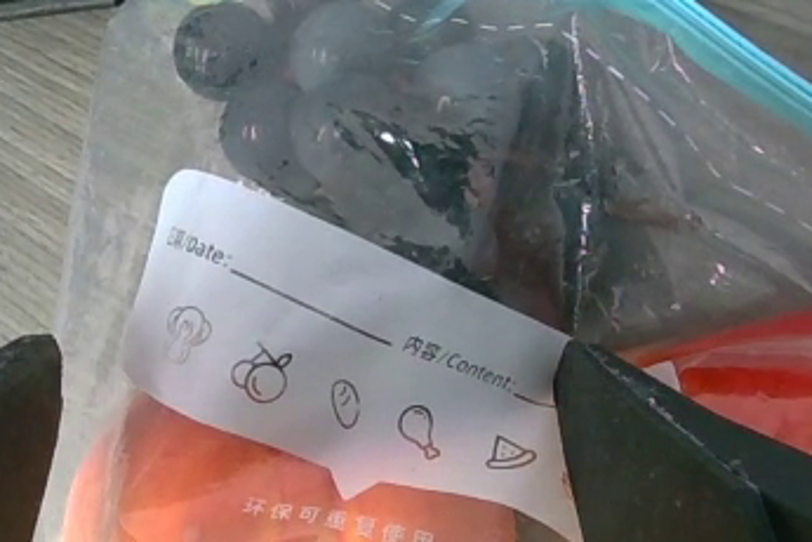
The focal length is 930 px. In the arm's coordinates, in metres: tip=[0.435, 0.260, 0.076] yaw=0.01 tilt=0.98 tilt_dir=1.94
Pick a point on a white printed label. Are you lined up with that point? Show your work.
White printed label: pixel (283, 331)
Spot straight below the gripper: (304, 364)
Gap right in the image ≈ 0.005 m (as if seen from straight overhead; perspective puts the point's pixel left of the landing spot)
Gap up in the image ≈ 0.006 m
Image right, in the arm's axes = (cos(yaw), sin(yaw)) = (cos(0.01), sin(0.01)) = (1.000, 0.010)
Image up, in the arm's axes = (-sin(yaw), cos(yaw)) = (-0.010, 1.000)
Move = gap right * image right + gap up * image up = 0.005 * (1.000, 0.010) + 0.006 * (-0.010, 1.000) = (0.005, 0.006) m
Goal = tip + move = (0.435, 0.260) + (0.005, 0.006) = (0.440, 0.266) m
Distance to move = sqrt(0.005^2 + 0.006^2) = 0.008 m
Lined up (within 0.02 m)? 0.008 < 0.02, so yes
